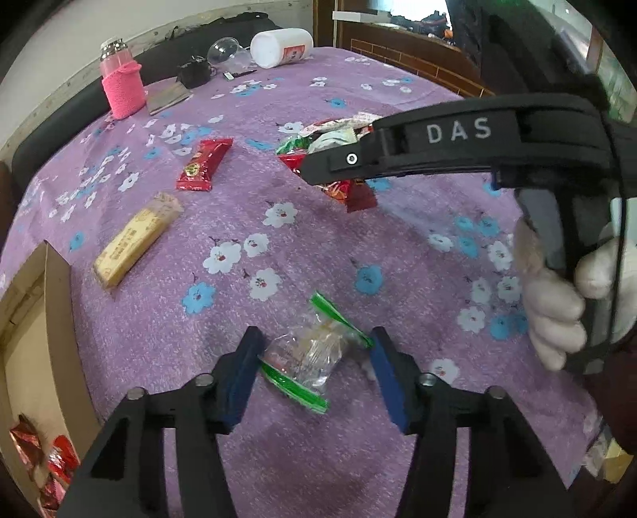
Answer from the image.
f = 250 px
Input: I'm trying to figure out how much farther back pixel (362, 90) is than pixel (512, 213). Any idea?
Output: around 0.111 m
Input: Guess how far pixel (479, 354) is from the lens.
Output: around 0.119 m
Input: Checking: how far is pixel (362, 218) from pixel (479, 354)?
Output: around 0.120 m
Input: Tell me how far into the scene pixel (148, 212) sits, measured from the camera.
Output: around 0.159 m
Input: In this image, is pixel (188, 314) over 0.3 m away from the camera? Return a boolean.
Output: false
